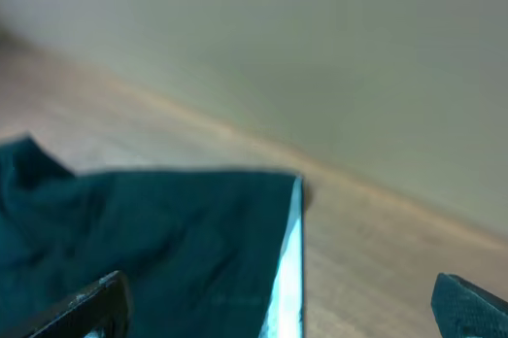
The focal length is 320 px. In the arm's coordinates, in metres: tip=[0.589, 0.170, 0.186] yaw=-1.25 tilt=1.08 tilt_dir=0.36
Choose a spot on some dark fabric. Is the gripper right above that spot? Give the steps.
Dark fabric: at (183, 228)
Going straight down, the gripper lands: below the picture
Gap right in the picture ≈ -0.128 m
Gap up in the picture ≈ 0.126 m
Picture right, in the arm's axes = (cos(yaw), sin(yaw)) = (cos(-1.25), sin(-1.25)) = (0.315, -0.949)
Picture up, in the arm's axes = (-sin(yaw), cos(yaw)) = (0.949, 0.315)
Move = gap right × picture right + gap up × picture up = -0.128 × (0.315, -0.949) + 0.126 × (0.949, 0.315) = (0.079, 0.161) m
Goal = tip + move = (0.589, 0.170) + (0.079, 0.161) = (0.668, 0.331) m
Length of the move = √(0.079² + 0.161²) = 0.179 m
Lined up (within 0.02 m)? 0.179 ≥ 0.02, so no
